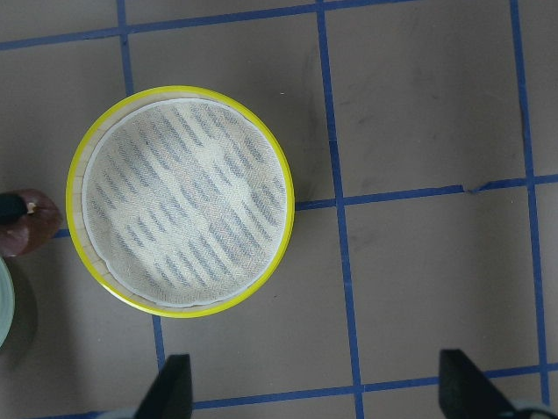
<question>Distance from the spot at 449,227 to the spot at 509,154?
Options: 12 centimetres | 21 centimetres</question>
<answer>12 centimetres</answer>
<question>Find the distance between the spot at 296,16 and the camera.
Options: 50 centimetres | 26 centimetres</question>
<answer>50 centimetres</answer>
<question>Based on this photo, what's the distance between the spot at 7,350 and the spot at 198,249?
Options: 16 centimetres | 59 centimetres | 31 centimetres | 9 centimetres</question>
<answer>31 centimetres</answer>
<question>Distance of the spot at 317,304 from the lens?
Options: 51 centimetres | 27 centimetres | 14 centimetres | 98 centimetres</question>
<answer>51 centimetres</answer>
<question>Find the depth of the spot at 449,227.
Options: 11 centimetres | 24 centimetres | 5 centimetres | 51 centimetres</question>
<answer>51 centimetres</answer>
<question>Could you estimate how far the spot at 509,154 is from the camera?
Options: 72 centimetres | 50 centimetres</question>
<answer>50 centimetres</answer>
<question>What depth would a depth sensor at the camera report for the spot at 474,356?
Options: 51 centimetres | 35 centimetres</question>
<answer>51 centimetres</answer>
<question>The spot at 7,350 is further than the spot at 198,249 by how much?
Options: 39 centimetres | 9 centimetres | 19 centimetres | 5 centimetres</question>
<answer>9 centimetres</answer>
